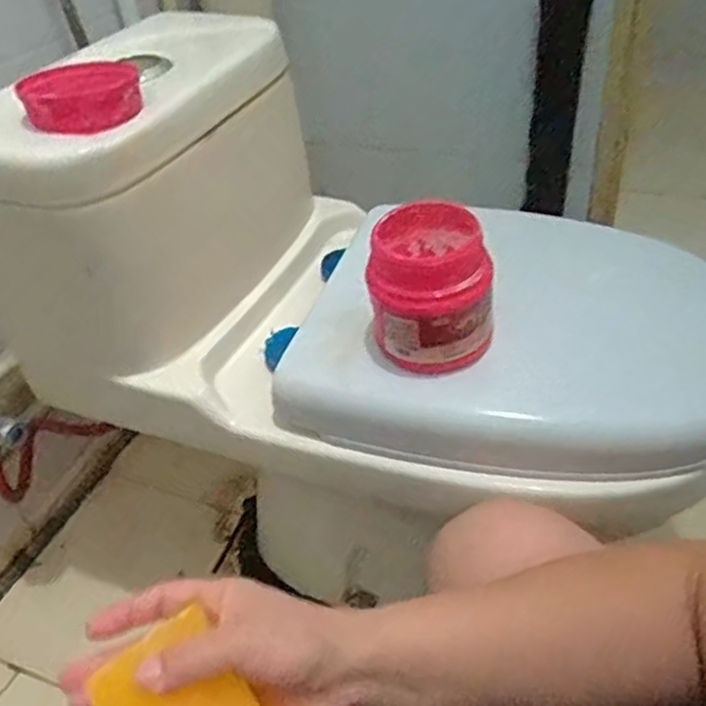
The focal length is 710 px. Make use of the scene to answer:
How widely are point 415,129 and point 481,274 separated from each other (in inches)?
35.94

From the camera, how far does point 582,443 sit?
0.539 metres

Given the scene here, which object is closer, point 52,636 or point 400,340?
point 400,340

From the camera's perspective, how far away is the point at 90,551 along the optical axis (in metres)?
1.025

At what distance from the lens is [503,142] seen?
4.043 feet

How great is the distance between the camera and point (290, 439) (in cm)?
61.9

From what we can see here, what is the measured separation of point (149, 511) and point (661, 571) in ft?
2.726

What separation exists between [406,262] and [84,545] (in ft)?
2.453

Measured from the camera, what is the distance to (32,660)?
92.0 centimetres

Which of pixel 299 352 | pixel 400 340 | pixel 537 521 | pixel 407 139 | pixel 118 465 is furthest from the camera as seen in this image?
pixel 407 139

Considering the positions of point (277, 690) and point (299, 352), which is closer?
point (277, 690)

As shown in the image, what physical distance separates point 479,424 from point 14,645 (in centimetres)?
73.3

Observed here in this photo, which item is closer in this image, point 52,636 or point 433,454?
point 433,454

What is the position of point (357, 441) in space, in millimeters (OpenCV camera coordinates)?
(4, 74, 594)

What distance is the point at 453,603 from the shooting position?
1.296ft

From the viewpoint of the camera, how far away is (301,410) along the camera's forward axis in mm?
610

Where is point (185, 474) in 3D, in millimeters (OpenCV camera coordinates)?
(-252, 184, 1076)

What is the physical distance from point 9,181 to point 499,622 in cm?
49.1

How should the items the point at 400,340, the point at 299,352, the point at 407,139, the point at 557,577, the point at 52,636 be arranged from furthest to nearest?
1. the point at 407,139
2. the point at 52,636
3. the point at 299,352
4. the point at 400,340
5. the point at 557,577

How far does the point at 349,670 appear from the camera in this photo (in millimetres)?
370

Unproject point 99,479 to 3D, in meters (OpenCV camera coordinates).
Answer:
(-0.379, 0.189, 1.068)

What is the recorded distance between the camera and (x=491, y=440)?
55.3cm

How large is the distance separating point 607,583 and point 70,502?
0.863m
